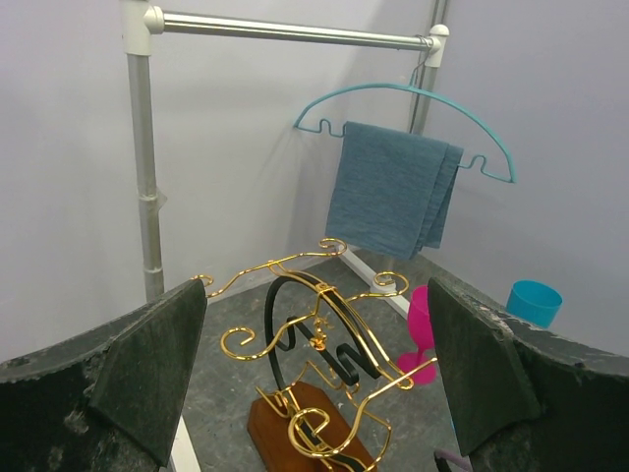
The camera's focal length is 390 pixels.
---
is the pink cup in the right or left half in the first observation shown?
right
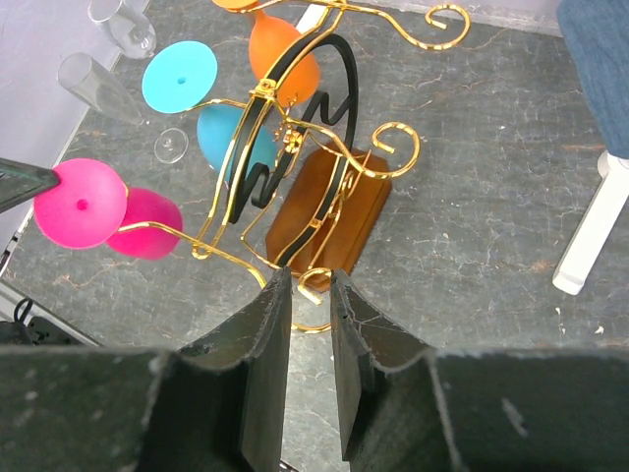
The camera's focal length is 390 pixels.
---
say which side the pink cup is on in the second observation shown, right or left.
left
